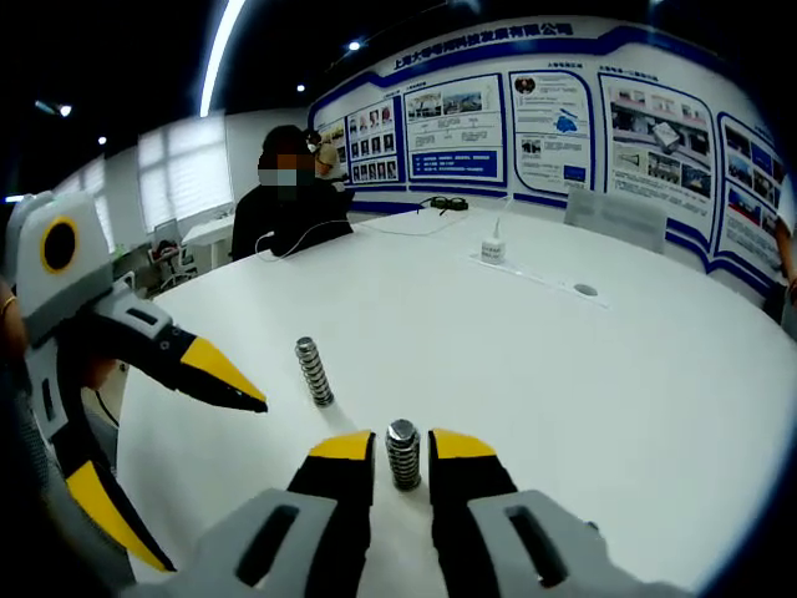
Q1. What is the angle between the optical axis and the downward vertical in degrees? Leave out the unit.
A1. 63

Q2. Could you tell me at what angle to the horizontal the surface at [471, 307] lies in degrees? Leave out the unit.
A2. 0

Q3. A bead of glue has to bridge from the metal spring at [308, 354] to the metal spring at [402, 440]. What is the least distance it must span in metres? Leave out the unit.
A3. 0.08

